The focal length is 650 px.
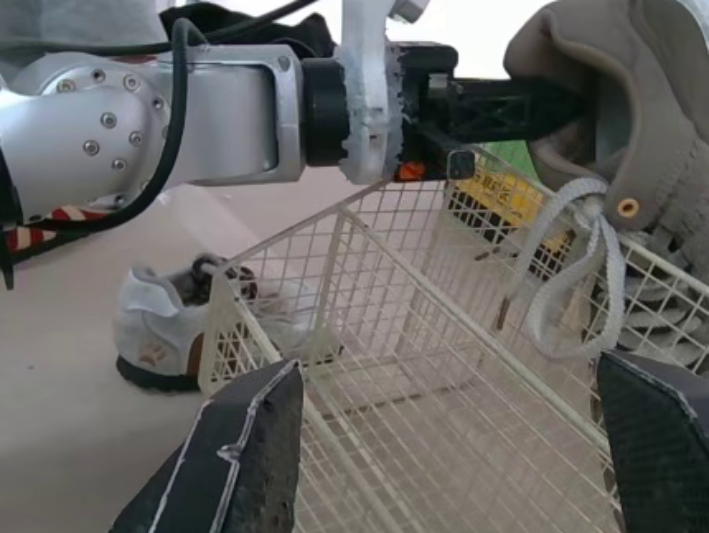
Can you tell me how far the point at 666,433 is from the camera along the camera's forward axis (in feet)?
0.240

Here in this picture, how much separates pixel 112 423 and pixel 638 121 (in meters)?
0.306

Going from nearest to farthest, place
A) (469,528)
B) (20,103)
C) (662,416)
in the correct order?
(662,416) < (20,103) < (469,528)

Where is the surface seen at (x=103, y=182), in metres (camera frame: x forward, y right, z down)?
(0.262, -0.098, -0.033)

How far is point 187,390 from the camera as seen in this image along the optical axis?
15.68 inches

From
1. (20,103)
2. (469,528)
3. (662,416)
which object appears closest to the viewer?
(662,416)

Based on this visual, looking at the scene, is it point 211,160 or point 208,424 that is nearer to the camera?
point 208,424

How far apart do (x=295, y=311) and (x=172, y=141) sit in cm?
17.2

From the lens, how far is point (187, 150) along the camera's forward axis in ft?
0.902

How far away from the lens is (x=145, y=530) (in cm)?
6.3

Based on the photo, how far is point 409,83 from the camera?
0.287 m

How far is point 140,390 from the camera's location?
39.1cm

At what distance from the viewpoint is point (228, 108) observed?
0.274 meters

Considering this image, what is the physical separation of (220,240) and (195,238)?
2.1 centimetres

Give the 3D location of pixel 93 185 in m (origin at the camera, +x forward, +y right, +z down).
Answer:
(0.261, -0.101, -0.031)

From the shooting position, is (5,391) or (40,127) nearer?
(40,127)

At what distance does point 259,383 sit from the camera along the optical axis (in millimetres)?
87

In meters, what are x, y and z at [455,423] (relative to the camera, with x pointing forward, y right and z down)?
(0.416, 0.066, 0.102)

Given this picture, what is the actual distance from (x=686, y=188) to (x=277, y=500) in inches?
8.85

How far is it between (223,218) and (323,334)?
0.253m

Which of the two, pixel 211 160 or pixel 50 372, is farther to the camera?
pixel 50 372

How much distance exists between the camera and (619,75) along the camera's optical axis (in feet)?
0.843

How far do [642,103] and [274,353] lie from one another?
18.3 centimetres
